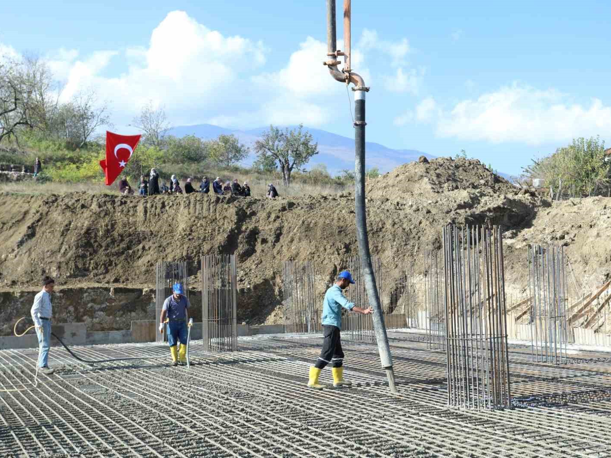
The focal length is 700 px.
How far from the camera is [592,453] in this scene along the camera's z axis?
214 inches

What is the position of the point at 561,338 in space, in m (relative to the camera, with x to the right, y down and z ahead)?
(4.77, 2.04, 12.90)

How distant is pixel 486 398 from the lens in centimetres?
745

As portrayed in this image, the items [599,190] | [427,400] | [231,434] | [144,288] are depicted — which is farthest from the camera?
[599,190]

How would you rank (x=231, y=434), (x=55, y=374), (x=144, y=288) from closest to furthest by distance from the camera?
1. (x=231, y=434)
2. (x=55, y=374)
3. (x=144, y=288)

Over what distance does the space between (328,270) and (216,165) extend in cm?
3061

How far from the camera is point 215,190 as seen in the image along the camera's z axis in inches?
1197

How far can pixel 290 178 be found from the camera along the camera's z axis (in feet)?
174

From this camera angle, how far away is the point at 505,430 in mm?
6287

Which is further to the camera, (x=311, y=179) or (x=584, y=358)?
(x=311, y=179)

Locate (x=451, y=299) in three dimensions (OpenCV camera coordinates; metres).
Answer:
(1.56, 0.76, 7.44)

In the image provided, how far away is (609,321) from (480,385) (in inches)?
366

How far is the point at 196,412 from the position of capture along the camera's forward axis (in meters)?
7.52

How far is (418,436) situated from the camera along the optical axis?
6152 millimetres

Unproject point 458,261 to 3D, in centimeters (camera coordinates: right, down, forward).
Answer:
(163, 34, 741)

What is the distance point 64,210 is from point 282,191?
14.4 metres

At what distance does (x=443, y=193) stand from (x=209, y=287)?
643 inches

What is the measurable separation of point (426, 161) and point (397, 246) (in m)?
6.86

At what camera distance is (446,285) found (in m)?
7.38

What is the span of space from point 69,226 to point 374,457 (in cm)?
2367

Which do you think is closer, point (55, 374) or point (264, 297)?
point (55, 374)

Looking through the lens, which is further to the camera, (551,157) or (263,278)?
(551,157)

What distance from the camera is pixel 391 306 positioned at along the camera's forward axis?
23.2m
